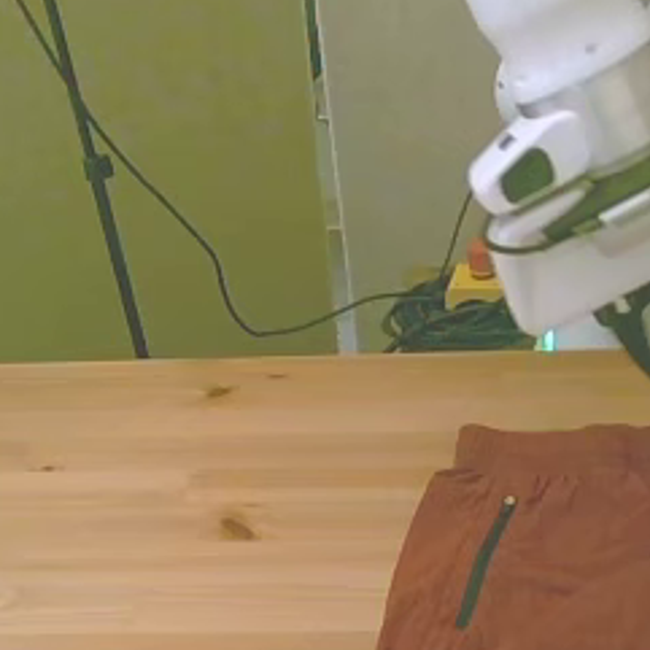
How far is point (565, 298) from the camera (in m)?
0.626
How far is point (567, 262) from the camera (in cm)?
61.8
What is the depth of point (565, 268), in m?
0.619
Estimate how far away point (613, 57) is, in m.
0.551
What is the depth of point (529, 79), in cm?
56.9
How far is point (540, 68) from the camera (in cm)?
56.1
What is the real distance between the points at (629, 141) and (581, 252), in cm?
7.3
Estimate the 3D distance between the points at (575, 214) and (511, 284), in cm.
5.4
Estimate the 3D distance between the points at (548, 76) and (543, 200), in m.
0.065
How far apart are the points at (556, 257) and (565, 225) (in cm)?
2.0
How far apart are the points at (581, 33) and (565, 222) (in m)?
0.104
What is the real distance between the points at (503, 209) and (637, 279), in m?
0.095
